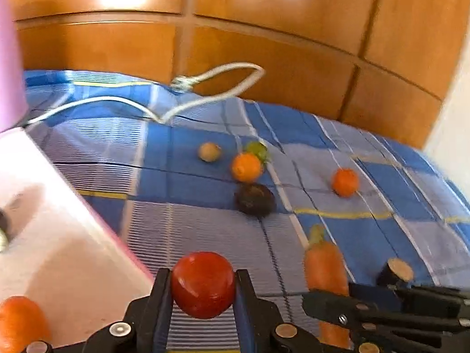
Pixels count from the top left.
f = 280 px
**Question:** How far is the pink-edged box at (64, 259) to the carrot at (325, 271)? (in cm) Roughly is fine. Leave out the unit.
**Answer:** 19

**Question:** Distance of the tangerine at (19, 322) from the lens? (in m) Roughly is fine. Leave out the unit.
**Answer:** 0.12

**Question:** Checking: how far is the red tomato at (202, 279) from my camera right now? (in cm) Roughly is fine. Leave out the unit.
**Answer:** 11

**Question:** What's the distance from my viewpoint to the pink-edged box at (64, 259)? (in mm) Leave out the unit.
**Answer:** 197

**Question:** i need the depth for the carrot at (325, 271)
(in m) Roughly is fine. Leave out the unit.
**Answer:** 0.17

